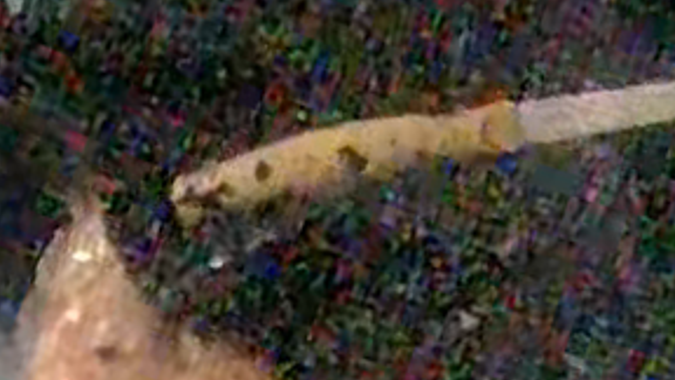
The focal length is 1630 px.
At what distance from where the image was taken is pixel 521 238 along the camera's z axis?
0.45 metres

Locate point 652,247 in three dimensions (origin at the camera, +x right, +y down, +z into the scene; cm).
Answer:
(8.8, 1.6, 45.2)

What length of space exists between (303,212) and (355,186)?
0.02m

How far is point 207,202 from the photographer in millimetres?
449

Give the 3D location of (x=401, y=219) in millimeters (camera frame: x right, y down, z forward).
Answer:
(18, 8, 447)

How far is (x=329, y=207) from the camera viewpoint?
44.7 cm

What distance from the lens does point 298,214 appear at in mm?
447

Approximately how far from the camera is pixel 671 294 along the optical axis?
45.4 centimetres

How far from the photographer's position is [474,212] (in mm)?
446

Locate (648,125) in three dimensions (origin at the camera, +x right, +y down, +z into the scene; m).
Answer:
(0.086, -0.018, 0.447)

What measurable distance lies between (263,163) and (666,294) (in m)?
0.12

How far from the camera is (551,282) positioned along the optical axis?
0.45 meters

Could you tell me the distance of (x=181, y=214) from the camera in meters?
0.45

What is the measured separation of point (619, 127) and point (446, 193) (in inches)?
2.07

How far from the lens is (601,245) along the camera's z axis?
0.45 meters

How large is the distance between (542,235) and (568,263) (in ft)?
0.04

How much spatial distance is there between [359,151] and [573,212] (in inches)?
2.43
